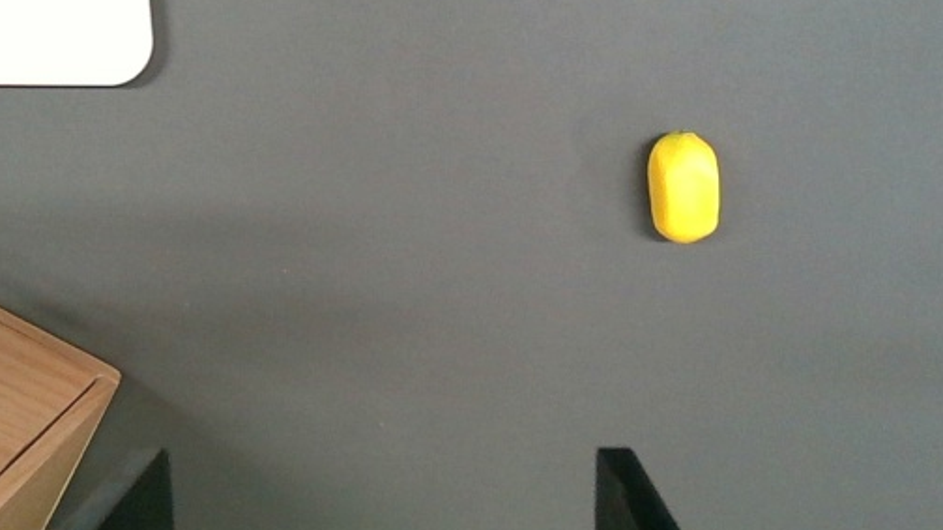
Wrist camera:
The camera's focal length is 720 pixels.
Query: What length does the small yellow lemon-like fruit have in millimetres?
Result: 79 millimeters.
Query: What's the grasp width for the small yellow lemon-like fruit in millimetres?
Result: 47 millimeters.
